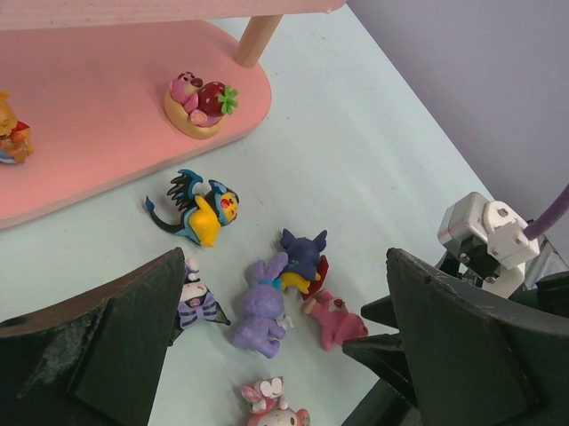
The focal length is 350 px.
- Fingertips to the yellow bear @ [16, 146], what's the distance?
- About 21.3 cm.
- Does the purple rabbit @ [260, 333] lie left or right of the jaws?
- Left.
- Can you tell me the distance from the gripper's fingers to the pink bear @ [340, 324]?
- About 20.8 cm.
- What is the remaining forward travel for the fingers to reach the purple rabbit @ [260, 333]?
- About 2.2 cm.
- Is it a move to the right to line the TCP up with the strawberry @ [216, 97]?
- No.
